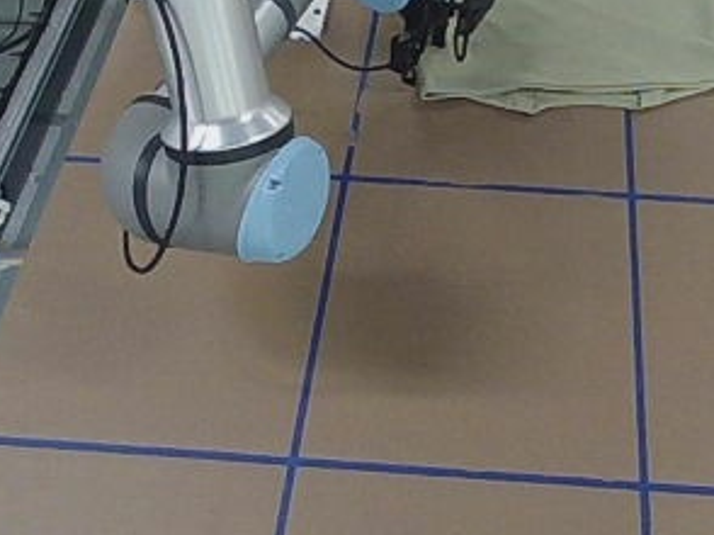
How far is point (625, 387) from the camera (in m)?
1.073
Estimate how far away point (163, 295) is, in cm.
115.0
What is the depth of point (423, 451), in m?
1.027
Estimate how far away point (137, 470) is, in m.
1.014
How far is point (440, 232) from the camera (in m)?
1.200
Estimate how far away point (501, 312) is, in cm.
112.8
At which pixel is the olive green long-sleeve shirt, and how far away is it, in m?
(569, 23), 1.425 m
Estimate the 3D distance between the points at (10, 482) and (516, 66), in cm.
86.7
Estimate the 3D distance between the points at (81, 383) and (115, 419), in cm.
6.8
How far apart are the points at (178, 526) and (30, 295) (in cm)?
37.5
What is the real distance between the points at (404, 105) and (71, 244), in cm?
49.8
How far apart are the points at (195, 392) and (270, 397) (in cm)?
9.1
